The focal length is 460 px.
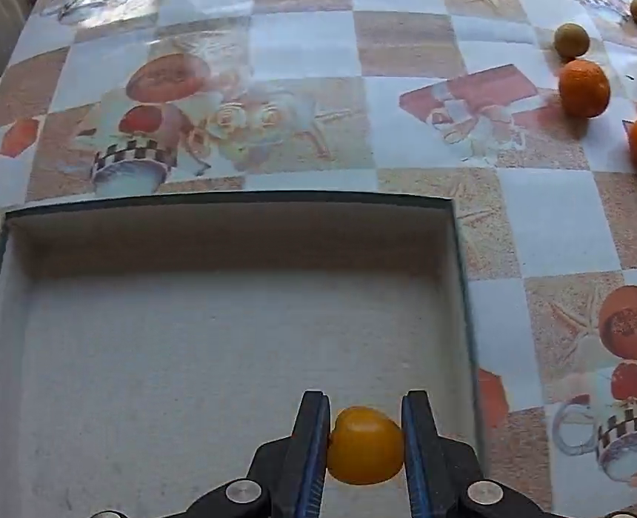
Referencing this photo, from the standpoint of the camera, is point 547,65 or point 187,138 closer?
point 187,138

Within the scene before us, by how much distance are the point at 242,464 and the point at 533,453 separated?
0.131 meters

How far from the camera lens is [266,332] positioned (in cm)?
19.6

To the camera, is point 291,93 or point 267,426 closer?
point 267,426

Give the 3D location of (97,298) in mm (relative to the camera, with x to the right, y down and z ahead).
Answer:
(-107, 17, 202)

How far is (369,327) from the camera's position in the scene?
198mm

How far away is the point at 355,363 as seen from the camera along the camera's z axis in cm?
19.2

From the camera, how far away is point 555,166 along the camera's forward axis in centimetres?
23.5

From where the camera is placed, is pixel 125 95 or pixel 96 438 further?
pixel 125 95

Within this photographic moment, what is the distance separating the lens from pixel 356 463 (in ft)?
0.346

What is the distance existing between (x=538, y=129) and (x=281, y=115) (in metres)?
0.152

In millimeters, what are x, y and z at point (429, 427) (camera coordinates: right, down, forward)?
(25, 39, 99)

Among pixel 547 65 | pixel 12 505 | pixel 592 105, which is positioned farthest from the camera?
pixel 547 65

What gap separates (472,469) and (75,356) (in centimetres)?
18.2

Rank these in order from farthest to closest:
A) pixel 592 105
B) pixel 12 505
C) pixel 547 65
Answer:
pixel 547 65 > pixel 592 105 > pixel 12 505

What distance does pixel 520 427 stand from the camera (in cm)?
18.5

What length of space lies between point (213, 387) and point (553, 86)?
271mm

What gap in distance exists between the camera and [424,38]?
0.268 m

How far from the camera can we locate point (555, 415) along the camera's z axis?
186 millimetres

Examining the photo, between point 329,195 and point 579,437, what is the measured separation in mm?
164

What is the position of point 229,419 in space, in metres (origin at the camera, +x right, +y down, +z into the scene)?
(-0.039, 0.066, 0.182)

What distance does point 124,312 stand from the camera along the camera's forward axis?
0.653 feet
